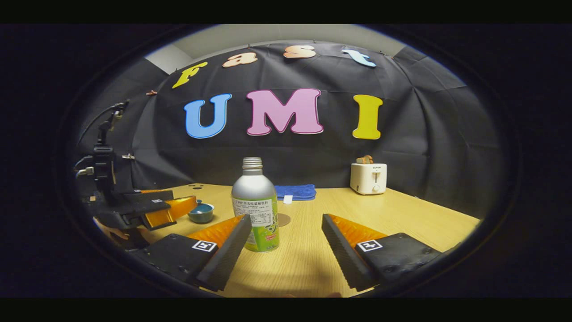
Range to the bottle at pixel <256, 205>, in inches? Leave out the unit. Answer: 7.0
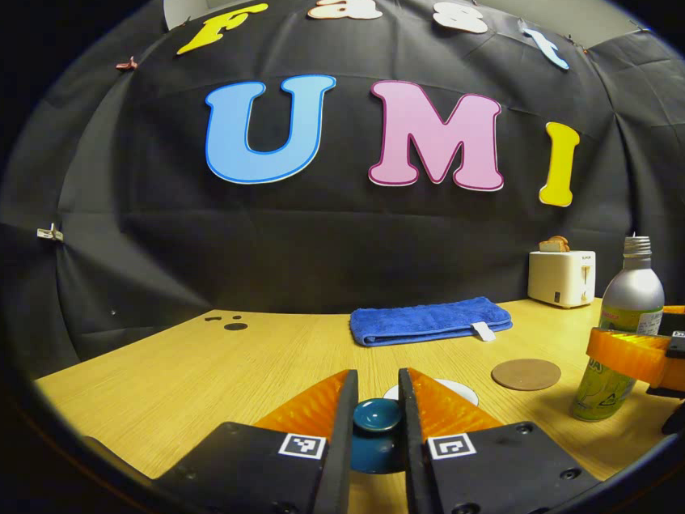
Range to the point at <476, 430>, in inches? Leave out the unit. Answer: 2.6
